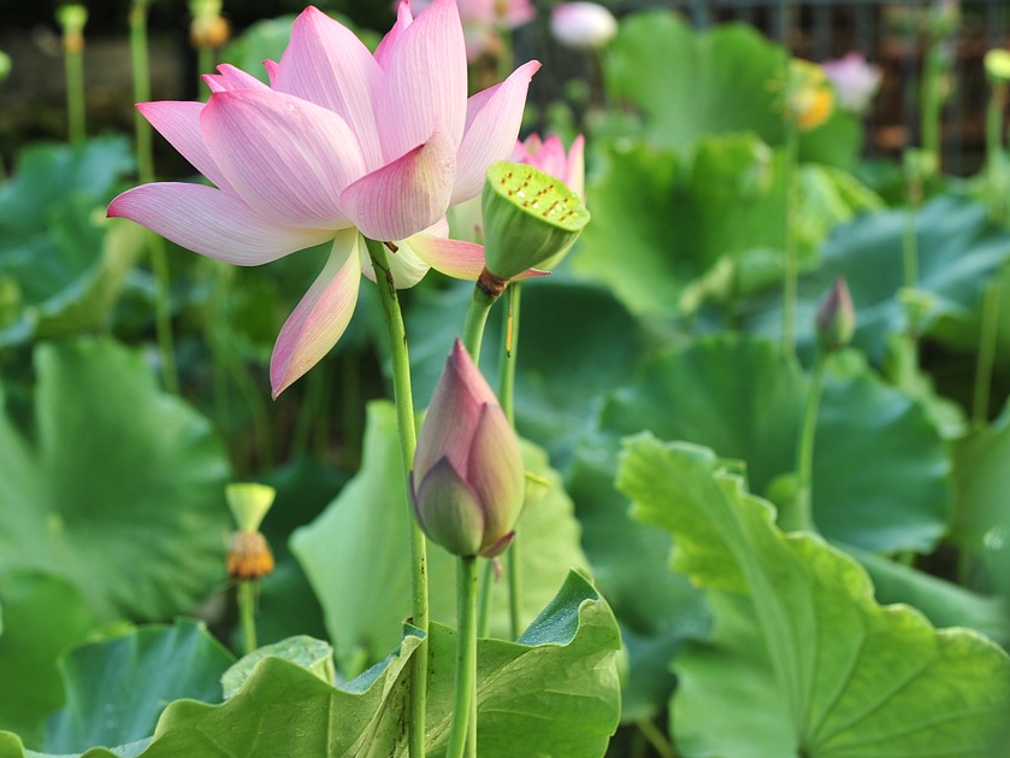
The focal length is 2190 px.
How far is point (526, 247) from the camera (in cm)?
105.3
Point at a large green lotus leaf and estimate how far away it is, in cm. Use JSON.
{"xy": [368, 704], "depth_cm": 118.4}
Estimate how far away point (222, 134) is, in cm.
109.2
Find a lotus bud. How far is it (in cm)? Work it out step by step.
Location: (467, 465)
Opposite edges: (459, 339), (473, 554)
Size in pixels = √((473 - 459)² + (554 - 339)²) = 215 px
Physical size ≈ 9.9 cm
Distance from the camera = focal length · physical size / size in pixels = 2190 · 9.9 / 215 = 100.8 cm
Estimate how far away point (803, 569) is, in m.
1.529
